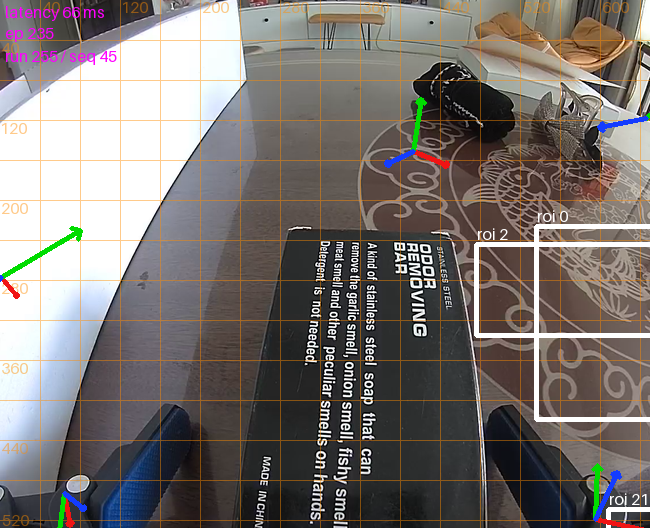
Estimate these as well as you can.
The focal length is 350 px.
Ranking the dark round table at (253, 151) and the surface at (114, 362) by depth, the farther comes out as the dark round table at (253, 151).
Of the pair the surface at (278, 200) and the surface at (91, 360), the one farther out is the surface at (278, 200).
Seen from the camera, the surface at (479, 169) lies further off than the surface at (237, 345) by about 8.3 cm.
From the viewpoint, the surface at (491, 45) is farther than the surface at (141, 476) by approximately 29.5 cm.
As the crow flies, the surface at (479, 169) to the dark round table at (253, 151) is 15.3 cm.
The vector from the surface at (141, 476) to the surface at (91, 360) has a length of 8.2 cm.
